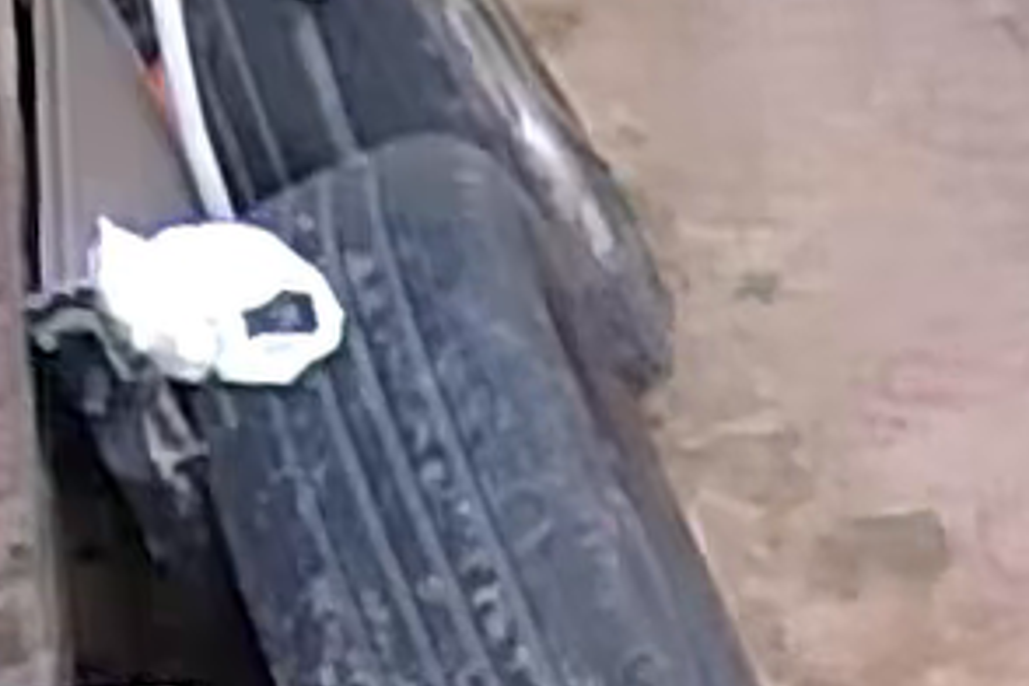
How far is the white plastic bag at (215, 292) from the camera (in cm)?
151.1
